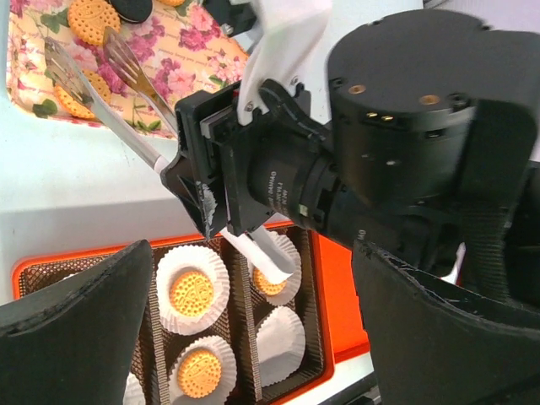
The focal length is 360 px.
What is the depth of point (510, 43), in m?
0.111
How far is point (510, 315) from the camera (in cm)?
7.1
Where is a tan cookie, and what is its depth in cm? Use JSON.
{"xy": [199, 371], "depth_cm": 38.9}
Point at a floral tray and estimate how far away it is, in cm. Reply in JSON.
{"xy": [191, 59], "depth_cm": 42.6}
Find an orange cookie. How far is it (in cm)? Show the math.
Location: (93, 21)
Edge pixels: (68, 22), (120, 22)
Size in the image = 120 - 68 = 52 px
Real size ~ 4.8 cm
Depth = focal length * real size / size in the image = 360 * 4.8 / 52 = 33.2 cm
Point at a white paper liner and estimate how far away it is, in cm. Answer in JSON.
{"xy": [186, 257], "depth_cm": 39.1}
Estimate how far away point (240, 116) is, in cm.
19.5
